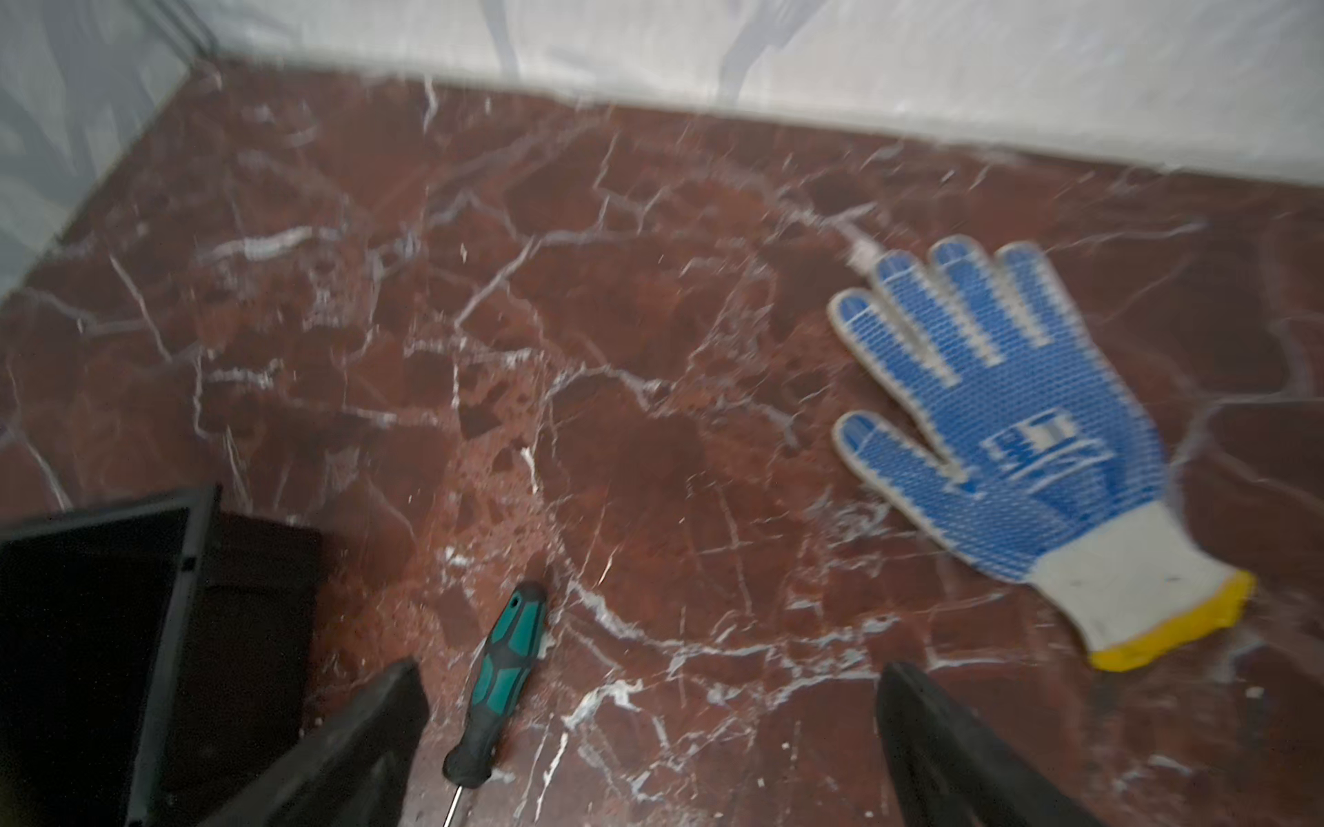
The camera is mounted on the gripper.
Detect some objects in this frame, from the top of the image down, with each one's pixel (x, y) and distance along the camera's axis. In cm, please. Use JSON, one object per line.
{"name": "blue white glove", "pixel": [1046, 472], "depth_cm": 23.4}
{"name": "green black screwdriver", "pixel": [509, 653], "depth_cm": 22.3}

